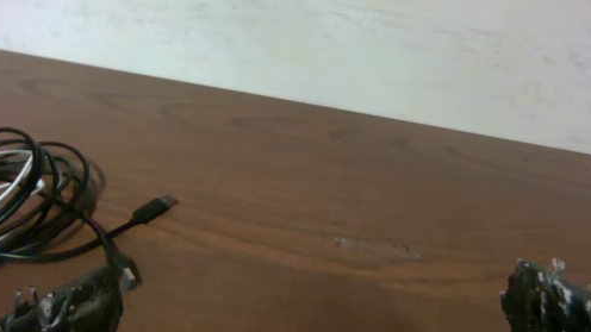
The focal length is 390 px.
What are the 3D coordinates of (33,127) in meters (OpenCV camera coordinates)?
(-0.307, -0.045, 0.458)

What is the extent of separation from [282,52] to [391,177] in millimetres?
261

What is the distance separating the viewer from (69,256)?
0.305 meters

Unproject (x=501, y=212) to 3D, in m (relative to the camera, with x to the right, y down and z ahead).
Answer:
(0.229, 0.052, 0.423)

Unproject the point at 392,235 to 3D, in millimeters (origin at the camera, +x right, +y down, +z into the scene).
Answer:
(94, 67, 371)

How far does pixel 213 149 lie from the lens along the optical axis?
46.7 cm

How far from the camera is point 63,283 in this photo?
28.5 centimetres

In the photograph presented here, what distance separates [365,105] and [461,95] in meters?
0.146

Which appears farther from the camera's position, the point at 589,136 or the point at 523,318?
the point at 589,136

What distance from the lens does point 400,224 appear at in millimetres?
385

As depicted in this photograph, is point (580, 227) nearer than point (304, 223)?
No

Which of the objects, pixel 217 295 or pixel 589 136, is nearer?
pixel 217 295

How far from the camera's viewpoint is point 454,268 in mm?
341

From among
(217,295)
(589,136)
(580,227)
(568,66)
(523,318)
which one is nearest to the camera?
(523,318)

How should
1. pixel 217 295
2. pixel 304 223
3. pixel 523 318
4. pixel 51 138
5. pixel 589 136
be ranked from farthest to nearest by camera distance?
1. pixel 589 136
2. pixel 51 138
3. pixel 304 223
4. pixel 217 295
5. pixel 523 318

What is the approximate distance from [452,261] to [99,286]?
326mm

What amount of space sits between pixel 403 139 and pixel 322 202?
0.207 meters

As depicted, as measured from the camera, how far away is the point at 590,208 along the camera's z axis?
449mm

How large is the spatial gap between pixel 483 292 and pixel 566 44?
1.335 ft

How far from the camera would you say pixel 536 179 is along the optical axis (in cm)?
49.5

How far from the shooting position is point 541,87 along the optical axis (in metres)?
0.557

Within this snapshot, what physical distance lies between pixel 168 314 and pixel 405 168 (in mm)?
323

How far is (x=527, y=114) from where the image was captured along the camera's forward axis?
22.84 inches
